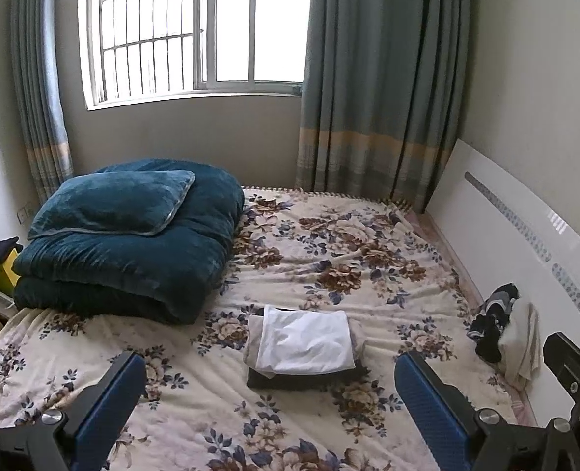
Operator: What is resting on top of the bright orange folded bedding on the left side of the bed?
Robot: The bedding is dark teal, not orange; a matching teal cushion-like item rests on it.
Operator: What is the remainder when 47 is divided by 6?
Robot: The remainder is 5.
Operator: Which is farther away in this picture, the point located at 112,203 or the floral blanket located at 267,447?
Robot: point located at 112,203
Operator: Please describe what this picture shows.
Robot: The picture shows a bed with a floral cover in a room with a curtained window, with folded teal bedding on the left, a small stack of folded fabric topped with a white piece in the middle, crumpled cloth beside a white panel on the right, and dark gripper parts along the lower edge.
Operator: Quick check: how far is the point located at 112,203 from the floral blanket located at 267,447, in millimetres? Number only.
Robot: 918
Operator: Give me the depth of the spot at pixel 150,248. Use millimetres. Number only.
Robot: 807
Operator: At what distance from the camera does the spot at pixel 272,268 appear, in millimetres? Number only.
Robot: 1073
